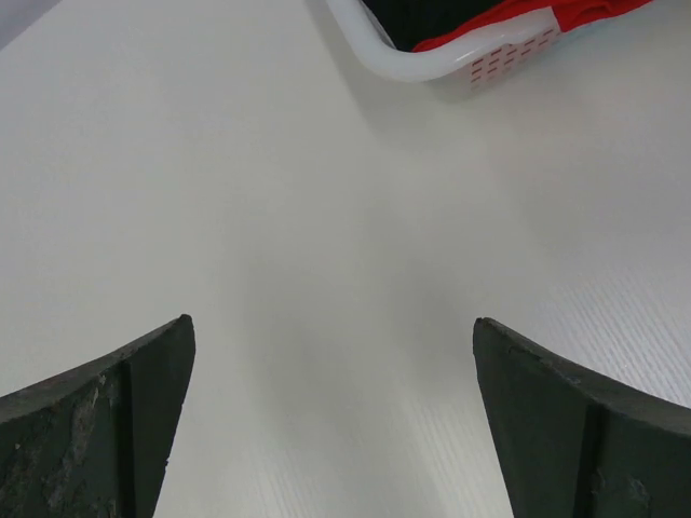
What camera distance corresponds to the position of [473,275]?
0.292m

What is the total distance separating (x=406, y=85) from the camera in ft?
1.092

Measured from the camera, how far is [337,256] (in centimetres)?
32.7

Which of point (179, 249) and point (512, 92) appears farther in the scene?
point (179, 249)

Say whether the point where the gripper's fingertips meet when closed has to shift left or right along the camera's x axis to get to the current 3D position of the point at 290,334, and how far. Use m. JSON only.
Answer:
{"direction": "left", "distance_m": 0.034}

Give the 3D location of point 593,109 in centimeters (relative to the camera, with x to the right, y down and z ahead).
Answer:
(15.2, -9.2, 28.5)

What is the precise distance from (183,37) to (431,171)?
27.3 cm

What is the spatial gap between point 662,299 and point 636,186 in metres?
0.066

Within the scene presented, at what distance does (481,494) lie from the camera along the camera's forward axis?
0.268 metres

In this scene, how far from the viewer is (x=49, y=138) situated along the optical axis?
18.22 inches

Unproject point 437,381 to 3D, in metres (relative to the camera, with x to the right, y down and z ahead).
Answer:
(0.057, 0.076, 0.288)

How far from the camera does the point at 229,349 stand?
343 mm

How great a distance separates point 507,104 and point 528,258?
10.3 centimetres

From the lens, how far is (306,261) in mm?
335

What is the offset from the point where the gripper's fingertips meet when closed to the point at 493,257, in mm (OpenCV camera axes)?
(96, -22, 141)

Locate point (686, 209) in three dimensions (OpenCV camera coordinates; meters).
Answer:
(0.190, -0.027, 0.258)

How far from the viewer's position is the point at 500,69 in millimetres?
294

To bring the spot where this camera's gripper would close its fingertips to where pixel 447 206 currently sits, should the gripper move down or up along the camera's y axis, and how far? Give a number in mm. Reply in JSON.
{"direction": "up", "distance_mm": 56}

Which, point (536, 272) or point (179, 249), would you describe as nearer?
point (536, 272)

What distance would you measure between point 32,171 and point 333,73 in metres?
0.325

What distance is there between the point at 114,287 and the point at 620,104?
0.398m

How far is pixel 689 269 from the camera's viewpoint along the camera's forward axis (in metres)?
0.252

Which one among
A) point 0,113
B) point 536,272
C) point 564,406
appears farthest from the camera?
point 0,113

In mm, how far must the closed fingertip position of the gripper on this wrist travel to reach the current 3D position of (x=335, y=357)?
171

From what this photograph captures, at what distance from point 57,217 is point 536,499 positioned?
1.536 ft

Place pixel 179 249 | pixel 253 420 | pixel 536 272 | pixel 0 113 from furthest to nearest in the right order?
pixel 0 113
pixel 179 249
pixel 253 420
pixel 536 272

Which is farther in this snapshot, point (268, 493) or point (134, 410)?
point (268, 493)
